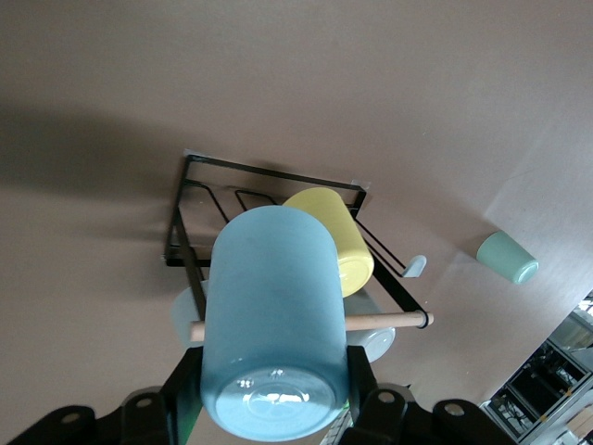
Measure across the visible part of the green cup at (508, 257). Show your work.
True size ≈ 6.5 cm
Edges: (498, 273), (518, 244)
Size in the image = √((518 − 498)² + (273 − 244)²) = 35 px
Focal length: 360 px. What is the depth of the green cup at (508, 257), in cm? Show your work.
Distance = focal length × true size ÷ size in the image = 360 × 6.5 ÷ 35 = 66.9 cm
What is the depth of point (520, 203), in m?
0.67
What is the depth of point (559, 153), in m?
0.64
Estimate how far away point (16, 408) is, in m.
0.44
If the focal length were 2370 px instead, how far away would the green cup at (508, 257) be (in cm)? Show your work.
Distance = focal length × true size ÷ size in the image = 2370 × 6.5 ÷ 35 = 440.1 cm
